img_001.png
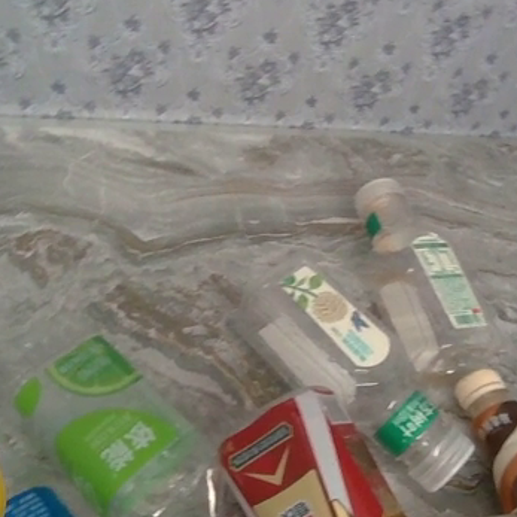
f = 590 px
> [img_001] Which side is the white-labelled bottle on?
right
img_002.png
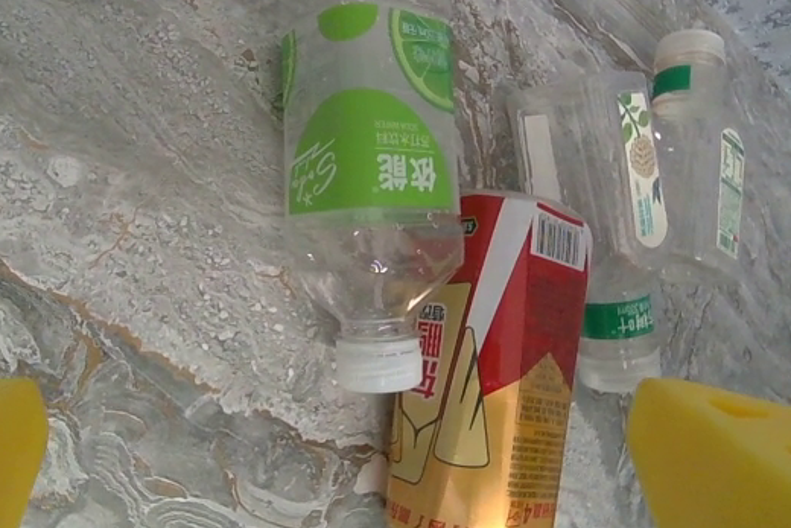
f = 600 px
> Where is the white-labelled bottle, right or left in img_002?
right
